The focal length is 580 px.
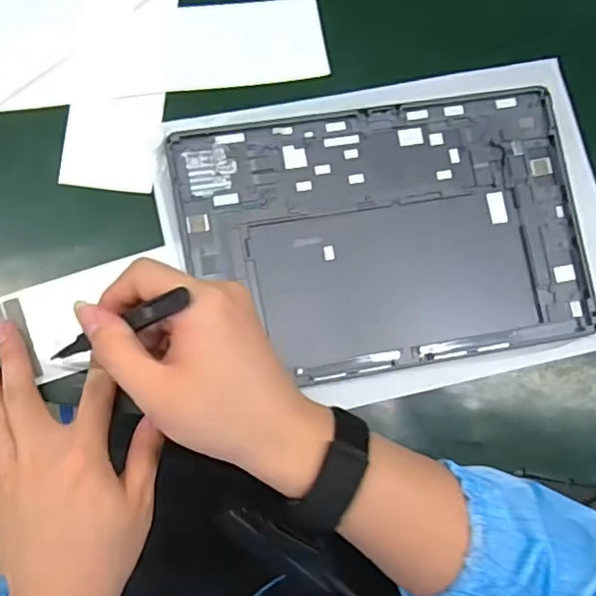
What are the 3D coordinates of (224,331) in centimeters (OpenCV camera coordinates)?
(-3.4, 1.6, 26.0)

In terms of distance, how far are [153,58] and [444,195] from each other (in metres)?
0.207

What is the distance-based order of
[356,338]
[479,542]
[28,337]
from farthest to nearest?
[356,338] > [28,337] > [479,542]

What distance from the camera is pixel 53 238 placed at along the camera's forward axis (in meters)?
0.351

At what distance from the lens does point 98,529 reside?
0.937 ft

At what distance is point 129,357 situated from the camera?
265mm

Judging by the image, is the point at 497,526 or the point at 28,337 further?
the point at 28,337

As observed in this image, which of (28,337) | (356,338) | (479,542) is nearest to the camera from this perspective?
(479,542)

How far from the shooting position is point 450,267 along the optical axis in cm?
39.3

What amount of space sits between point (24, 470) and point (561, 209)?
14.65 inches

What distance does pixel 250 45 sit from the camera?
397 mm

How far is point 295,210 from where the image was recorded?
0.377 meters

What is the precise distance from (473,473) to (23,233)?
296 millimetres

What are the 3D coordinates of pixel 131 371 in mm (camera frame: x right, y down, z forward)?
(-78, 35, 264)

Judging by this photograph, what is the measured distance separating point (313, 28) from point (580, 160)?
0.198 meters

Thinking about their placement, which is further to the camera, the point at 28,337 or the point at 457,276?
the point at 457,276

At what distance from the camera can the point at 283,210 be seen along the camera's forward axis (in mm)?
375

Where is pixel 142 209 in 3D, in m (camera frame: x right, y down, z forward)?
(-0.098, -0.054, 0.361)

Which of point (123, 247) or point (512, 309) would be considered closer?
point (123, 247)

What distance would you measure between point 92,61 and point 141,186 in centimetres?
8.8

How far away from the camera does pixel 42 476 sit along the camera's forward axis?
11.40 inches

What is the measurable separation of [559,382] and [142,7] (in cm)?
36.2

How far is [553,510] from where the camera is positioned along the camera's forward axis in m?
0.326
